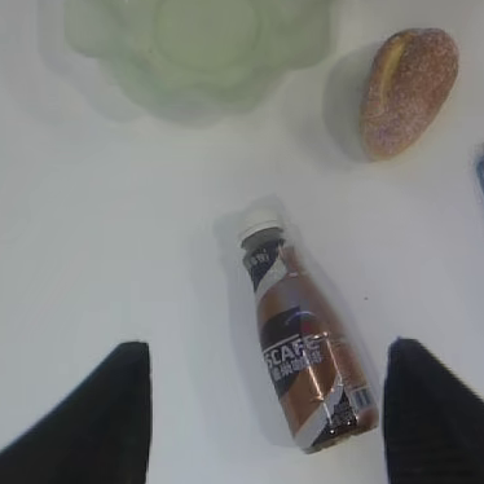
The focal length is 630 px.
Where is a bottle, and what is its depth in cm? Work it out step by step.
Pixel: (311, 359)
Endpoints: (251, 212), (342, 439)
Apparent size = sqrt((342 - 251)**2 + (439 - 212)**2) = 245 px
True size ~ 16.3 cm
Distance from the camera = focal length * true size / apparent size = 630 * 16.3 / 245 = 41.9 cm
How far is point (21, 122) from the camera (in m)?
0.516
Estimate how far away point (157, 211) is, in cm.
49.2
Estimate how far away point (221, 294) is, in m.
0.472
